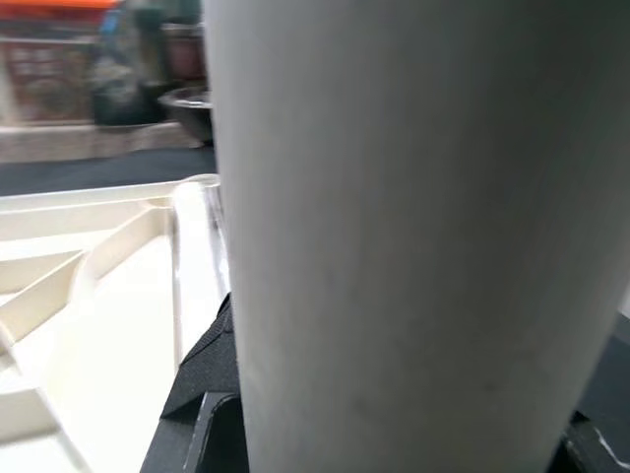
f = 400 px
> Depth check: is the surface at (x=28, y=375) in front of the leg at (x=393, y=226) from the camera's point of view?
no
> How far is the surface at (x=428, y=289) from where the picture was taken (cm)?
4.9 cm
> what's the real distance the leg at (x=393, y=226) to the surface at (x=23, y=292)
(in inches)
13.9 in
